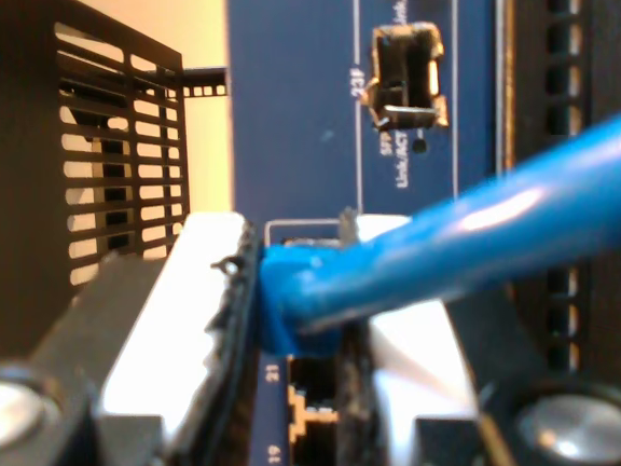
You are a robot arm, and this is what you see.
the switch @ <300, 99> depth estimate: 4.2 in.
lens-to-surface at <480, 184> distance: 4.1 in.
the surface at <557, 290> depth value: 3.7 in.
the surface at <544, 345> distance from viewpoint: 3.7 in.
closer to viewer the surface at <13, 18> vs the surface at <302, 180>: The surface at <302, 180>.
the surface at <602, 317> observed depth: 3.6 in.
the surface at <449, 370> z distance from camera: 2.7 in.
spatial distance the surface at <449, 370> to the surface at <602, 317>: 1.4 in.
